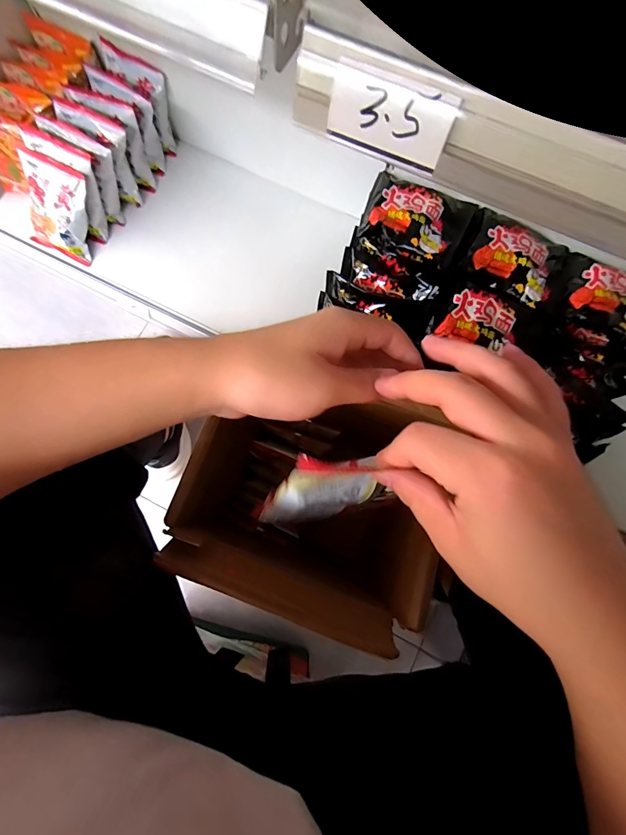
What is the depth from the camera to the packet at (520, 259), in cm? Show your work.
Opposite edges: (471, 242), (550, 277)
Real span across the view ≈ 13.0 cm
Apparent span = √((550 − 471)² + (277 − 242)²) = 86 px
Focal length ≈ 370 px
Depth = focal length × real span / apparent span = 370 × 13.0 / 86 = 55.9 cm
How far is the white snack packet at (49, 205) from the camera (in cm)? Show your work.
Opposite edges: (20, 145), (89, 265)
Real span across the view ≈ 24.7 cm
Apparent span = √((89 − 20)² + (265 − 145)²) = 138 px
Depth = focal length × real span / apparent span = 370 × 24.7 / 138 = 66.2 cm
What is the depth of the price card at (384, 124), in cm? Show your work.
Opposite edges: (331, 93), (449, 134)
Real span across the view ≈ 7.1 cm
Apparent span = √((449 − 331)² + (134 − 93)²) = 125 px
Depth = focal length × real span / apparent span = 370 × 7.1 / 125 = 21.0 cm
